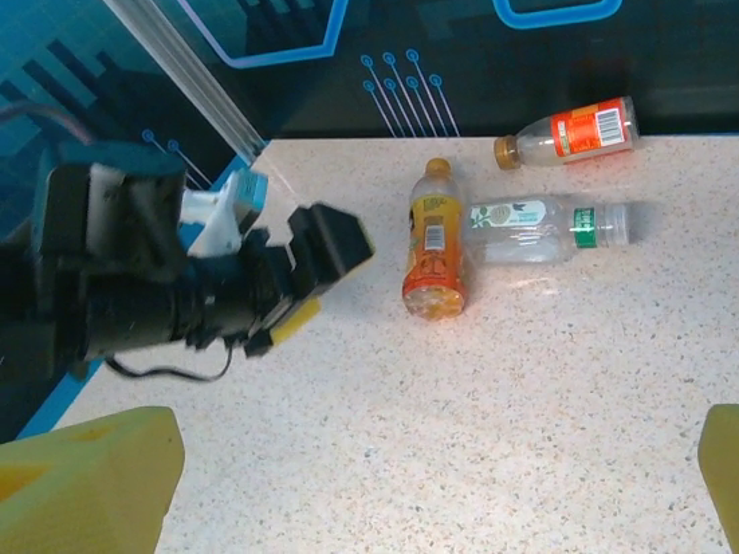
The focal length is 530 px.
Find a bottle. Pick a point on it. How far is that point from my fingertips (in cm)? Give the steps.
Where the fingertips would meet: pixel (438, 432), depth ~ 9.3 cm
Bottle: pixel (604, 128), depth ~ 55.3 cm
Ahead = object depth - fingertip depth = 55.3 - 9.3 = 46.0 cm
Right of the fingertips ~ 18.1 cm
Down from the fingertips ~ -15.0 cm
Total distance = sqrt(ahead**2 + right**2 + down**2) = sqrt(46.0**2 + 18.1**2 + (-15.0)**2) = 51.7 cm
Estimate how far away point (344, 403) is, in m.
0.53
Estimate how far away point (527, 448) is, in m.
0.43
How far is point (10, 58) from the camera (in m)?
0.66
